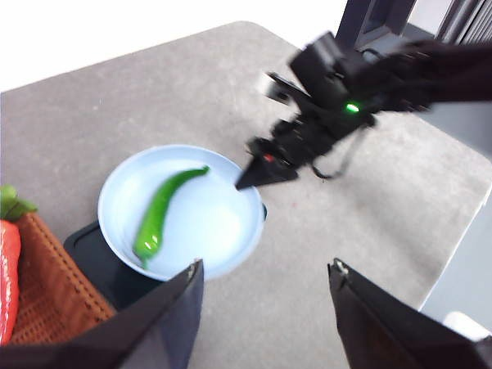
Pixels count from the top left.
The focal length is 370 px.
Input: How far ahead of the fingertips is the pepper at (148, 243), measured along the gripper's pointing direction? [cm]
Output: 32.3cm.
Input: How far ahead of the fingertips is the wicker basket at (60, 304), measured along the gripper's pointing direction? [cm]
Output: 24.4cm.
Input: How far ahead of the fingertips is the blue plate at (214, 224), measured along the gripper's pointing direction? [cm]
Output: 39.5cm.
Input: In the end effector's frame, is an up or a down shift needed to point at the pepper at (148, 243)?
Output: Down.
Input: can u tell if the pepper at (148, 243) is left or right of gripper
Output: Left.
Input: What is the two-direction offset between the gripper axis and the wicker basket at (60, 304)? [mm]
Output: 238mm to the left, 195mm down.
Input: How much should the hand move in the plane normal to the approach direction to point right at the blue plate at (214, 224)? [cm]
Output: 8.2cm to the left, 16.3cm down.
